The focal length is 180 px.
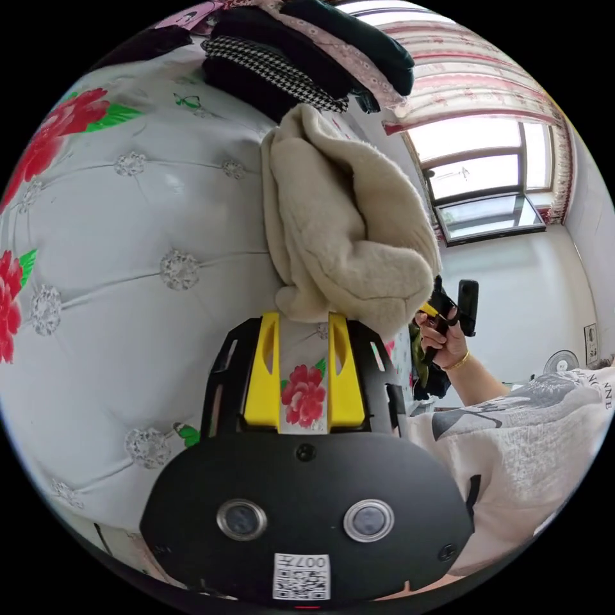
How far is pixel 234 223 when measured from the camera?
0.586 feet

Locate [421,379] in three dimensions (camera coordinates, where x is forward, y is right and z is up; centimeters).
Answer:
(84.7, 62.2, -36.7)

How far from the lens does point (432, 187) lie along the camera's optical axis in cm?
162.8

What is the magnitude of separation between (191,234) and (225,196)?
2.76 inches

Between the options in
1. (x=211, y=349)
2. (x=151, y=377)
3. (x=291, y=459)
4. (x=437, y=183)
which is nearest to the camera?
(x=291, y=459)

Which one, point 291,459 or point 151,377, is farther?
point 151,377

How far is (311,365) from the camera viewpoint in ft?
0.83

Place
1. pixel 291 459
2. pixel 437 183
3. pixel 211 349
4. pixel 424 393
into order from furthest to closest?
pixel 437 183 → pixel 424 393 → pixel 211 349 → pixel 291 459

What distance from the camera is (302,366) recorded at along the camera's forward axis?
0.24m

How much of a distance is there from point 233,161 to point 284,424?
0.35 meters

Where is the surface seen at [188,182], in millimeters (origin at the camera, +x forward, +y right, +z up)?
(133, -126, 136)

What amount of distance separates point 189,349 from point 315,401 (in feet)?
0.62

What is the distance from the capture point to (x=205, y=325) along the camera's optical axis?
0.472ft

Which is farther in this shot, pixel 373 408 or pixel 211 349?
pixel 211 349

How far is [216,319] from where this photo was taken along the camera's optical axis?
0.15m

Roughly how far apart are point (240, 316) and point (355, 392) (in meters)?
0.14

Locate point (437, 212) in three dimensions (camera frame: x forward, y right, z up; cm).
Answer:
(180.4, 170.6, 132.8)

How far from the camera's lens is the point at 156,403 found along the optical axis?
0.10 meters

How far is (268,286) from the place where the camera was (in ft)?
0.68

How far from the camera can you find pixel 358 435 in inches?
2.01

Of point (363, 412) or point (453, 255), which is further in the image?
point (453, 255)

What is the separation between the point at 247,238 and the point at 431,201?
2.68m
